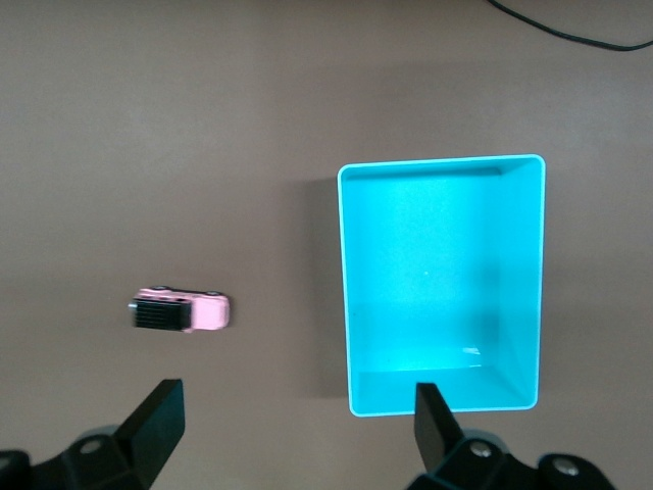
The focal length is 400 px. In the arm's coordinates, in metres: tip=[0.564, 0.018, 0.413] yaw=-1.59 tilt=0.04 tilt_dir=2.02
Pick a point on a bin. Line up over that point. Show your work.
Bin: pixel (439, 164)
Where the gripper would land: (328, 249)
Error right in the picture ≈ 0.138 m
Error up in the picture ≈ 0.115 m
Picture right, in the arm's axes = (cos(yaw), sin(yaw)) = (cos(-1.59), sin(-1.59)) = (-0.019, -1.000)
Picture up, in the arm's axes = (-sin(yaw), cos(yaw)) = (1.000, -0.019)
Move = error right × picture right + error up × picture up = 0.138 × (-0.019, -1.000) + 0.115 × (1.000, -0.019) = (0.112, -0.140) m
Goal = tip + move = (0.564, 0.018) + (0.112, -0.140) = (0.676, -0.122) m
Distance to move = √(0.112² + (-0.140)²) = 0.179 m
Lined up before moving (within 0.02 m)? 0.179 ≥ 0.02, so no
